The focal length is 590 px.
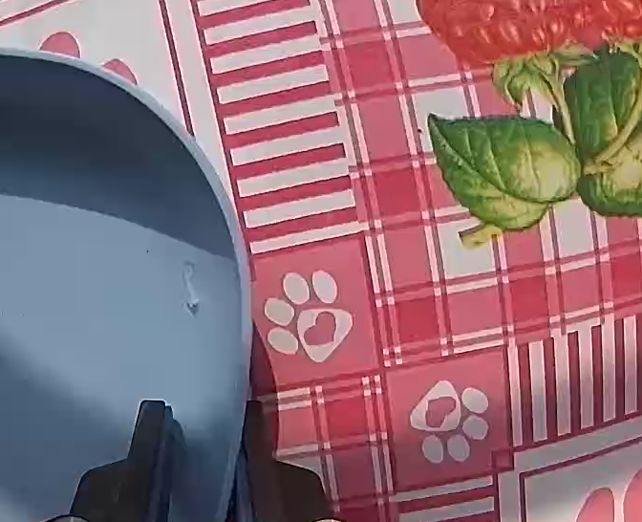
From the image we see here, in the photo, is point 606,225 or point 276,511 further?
point 606,225

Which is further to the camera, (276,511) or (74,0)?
(74,0)

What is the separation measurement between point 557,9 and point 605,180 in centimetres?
4.8

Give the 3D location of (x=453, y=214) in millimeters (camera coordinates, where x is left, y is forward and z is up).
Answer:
(-35, 151, 12)

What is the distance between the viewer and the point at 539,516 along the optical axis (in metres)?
0.16

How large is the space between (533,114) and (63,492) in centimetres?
16.2

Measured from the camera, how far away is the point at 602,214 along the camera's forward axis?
0.15 metres

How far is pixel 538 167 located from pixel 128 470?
0.406 feet

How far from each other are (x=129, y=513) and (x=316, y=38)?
12.0 centimetres

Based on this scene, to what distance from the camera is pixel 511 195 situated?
151 millimetres

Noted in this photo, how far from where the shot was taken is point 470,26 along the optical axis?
146mm

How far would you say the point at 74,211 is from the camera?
138mm

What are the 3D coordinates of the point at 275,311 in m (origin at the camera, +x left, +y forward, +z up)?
(0.012, 0.153, -0.013)

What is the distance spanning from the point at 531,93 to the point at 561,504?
11.9cm

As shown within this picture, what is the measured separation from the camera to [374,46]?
0.480 feet

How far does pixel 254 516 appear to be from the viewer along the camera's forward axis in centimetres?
8.6

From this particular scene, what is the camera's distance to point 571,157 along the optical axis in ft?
0.49

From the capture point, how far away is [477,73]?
0.15 m

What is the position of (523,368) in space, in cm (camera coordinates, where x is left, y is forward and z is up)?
(-5.7, 15.5, -2.9)

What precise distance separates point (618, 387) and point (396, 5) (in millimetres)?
124
